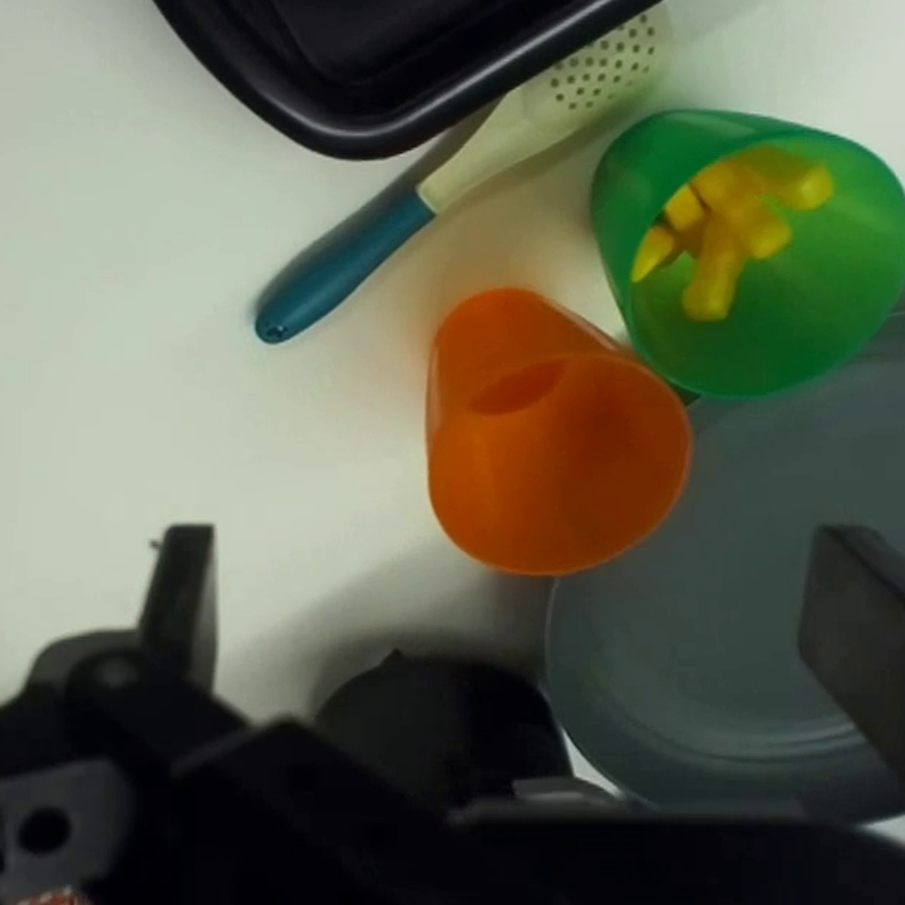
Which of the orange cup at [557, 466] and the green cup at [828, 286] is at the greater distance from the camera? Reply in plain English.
Given the orange cup at [557, 466] and the green cup at [828, 286], the farther one from the lens is the orange cup.
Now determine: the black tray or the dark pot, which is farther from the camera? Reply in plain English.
Of the black tray and the dark pot, the camera is farther from the dark pot.
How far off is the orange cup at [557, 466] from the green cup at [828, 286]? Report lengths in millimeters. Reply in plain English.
The straight-line distance between the green cup at [828, 286] and the orange cup at [557, 466] is 102 mm.
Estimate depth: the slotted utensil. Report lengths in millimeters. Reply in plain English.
Seen from the camera, the slotted utensil lies at a depth of 362 mm.
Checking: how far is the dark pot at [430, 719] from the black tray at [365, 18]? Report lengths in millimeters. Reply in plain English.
distance from the dark pot to the black tray is roughly 254 mm
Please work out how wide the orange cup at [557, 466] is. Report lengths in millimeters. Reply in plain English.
The orange cup at [557, 466] has a width of 78 mm.
